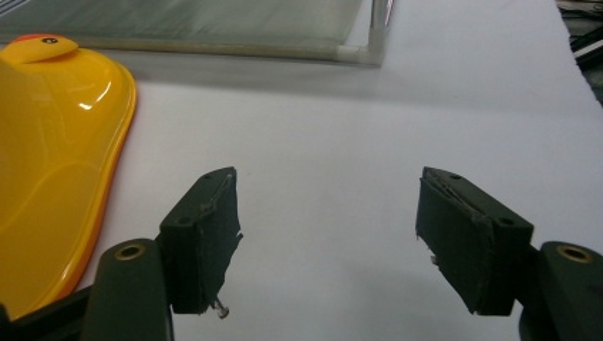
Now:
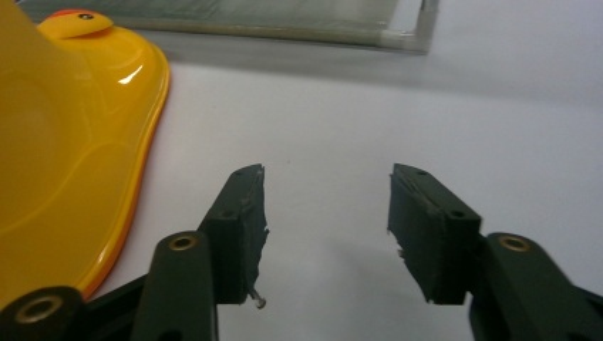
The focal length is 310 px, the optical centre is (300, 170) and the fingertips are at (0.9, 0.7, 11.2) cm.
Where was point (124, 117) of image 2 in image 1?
[90, 136]
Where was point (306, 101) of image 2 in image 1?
[268, 115]
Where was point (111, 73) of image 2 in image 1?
[76, 94]
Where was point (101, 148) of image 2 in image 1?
[67, 167]
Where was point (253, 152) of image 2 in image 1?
[221, 164]
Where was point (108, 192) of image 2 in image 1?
[71, 211]
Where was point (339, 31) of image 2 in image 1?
[299, 48]
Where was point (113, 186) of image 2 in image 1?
[76, 205]
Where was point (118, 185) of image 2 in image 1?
[84, 203]
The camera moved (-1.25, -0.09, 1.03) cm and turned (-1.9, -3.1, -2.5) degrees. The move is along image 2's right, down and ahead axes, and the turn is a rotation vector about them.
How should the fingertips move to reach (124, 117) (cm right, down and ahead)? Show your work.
Match in image 1: (90, 136)
Lens distortion: small
With the camera's turn undone = (90, 136) rotated by (1.9, 3.1, 2.5) degrees = (115, 118)
Disparity in x = 115 − 124 = -9 px, too small to triangulate
Estimated depth ≈ 18.7 cm
Right of the camera = (x − centre x) × depth ÷ focal length = (124 − 300) × 18.7 ÷ 310 = -10.6 cm
Down from the camera = (y − centre y) × depth ÷ focal length = (117 − 170) × 18.7 ÷ 310 = -3.2 cm
Offset = (right, down, depth) − fingertips = (-10.6, -3.2, 18.7) − (0.9, 0.7, 11.2) = (-11.5, -3.9, 7.5) cm
Between the fingers? no
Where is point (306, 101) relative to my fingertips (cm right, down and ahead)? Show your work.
Match in image 1: (268, 115)
Lens distortion: small
With the camera's turn undone = (268, 115) rotated by (1.9, 3.1, 2.5) degrees = (287, 104)
Disparity in x = 287 − 306 = -19 px
Pixels from centre = 287 − 300 = -13 px
Depth = (focal length × move right − pixels from centre × move ahead) ÷ disparity = (310 × (-1.25) − (-13) × 1.03) ÷ (-19) = (-387.5 − (-13.39)) ÷ (-19) = -374.11 ÷ (-19) = 19.7 cm
Right of the camera = (x − centre x) × depth ÷ focal length = (306 − 300) × 19.7 ÷ 310 = 0.4 cm
Down from the camera = (y − centre y) × depth ÷ focal length = (101 − 170) × 19.7 ÷ 310 = -4.4 cm
Offset = (right, down, depth) − fingertips = (0.4, -4.4, 19.7) − (0.9, 0.7, 11.2) = (-0.5, -5.1, 8.5) cm
Between the fingers? no
